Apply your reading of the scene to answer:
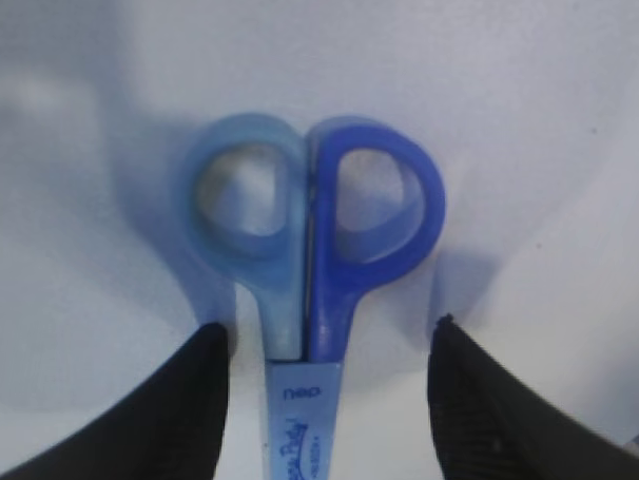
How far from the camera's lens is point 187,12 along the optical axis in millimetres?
85

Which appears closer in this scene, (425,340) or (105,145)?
(105,145)

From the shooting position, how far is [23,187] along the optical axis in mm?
98

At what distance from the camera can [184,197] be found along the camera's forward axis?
0.100 m

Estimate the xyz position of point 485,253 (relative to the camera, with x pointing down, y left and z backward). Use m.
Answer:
(0.003, -0.036, -0.113)

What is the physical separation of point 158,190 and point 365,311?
5.2cm

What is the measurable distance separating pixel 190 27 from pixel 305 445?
9.7cm

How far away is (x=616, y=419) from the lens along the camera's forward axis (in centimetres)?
14.2

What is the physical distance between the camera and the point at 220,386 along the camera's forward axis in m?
0.110

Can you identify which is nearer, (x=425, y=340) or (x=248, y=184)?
(x=248, y=184)

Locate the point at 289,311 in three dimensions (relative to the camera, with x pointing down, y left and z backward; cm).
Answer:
(1.5, 0.6, -11.0)

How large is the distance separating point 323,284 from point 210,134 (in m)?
0.037

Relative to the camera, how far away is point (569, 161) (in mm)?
103

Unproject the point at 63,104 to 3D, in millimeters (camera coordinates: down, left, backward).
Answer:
(-24, 45, -91)

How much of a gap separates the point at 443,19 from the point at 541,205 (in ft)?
0.144

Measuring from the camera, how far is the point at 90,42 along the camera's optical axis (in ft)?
0.284

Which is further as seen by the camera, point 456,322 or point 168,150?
point 456,322

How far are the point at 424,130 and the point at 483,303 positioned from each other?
4.5 cm

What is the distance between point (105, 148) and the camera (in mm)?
96

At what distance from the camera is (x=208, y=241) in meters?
0.104

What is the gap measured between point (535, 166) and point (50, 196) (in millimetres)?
94
